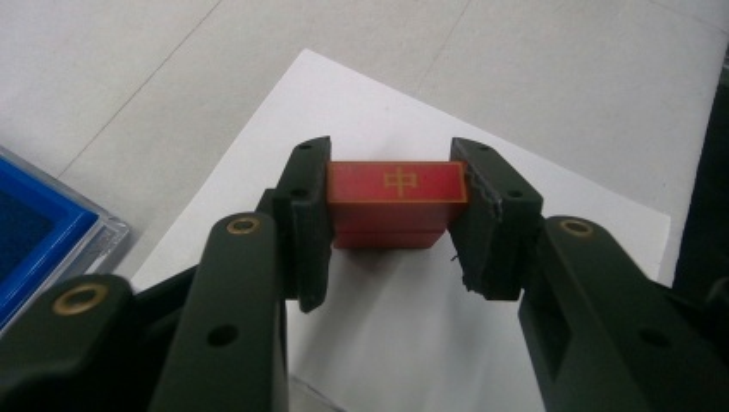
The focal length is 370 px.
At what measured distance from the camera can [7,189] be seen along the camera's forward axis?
0.358ft

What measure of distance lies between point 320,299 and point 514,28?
0.142 m

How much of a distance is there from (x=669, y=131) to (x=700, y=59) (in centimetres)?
4.4

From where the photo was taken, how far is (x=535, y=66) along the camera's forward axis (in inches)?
6.01

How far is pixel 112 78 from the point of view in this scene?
141 millimetres

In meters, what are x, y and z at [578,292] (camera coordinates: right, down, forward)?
(0.035, 0.014, 0.061)

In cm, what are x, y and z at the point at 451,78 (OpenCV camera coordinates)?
(3.4, -5.1, 14.8)

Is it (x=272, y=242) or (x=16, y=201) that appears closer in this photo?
(x=272, y=242)

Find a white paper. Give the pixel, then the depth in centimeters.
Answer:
(592, 210), 13.2 centimeters

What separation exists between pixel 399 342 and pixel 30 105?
0.156 m

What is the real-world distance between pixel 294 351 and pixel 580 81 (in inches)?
5.88

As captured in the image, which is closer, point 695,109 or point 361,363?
point 361,363

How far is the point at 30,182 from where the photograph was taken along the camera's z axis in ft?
0.357

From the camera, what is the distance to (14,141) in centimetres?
13.0

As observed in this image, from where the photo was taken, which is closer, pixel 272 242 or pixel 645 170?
pixel 272 242

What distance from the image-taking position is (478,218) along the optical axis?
88 millimetres

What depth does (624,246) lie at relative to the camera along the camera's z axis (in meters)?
0.128

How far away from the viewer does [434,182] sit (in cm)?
9.5

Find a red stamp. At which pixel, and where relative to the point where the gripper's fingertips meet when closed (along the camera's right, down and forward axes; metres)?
[396,205], offset (0.003, 0.004, -0.014)
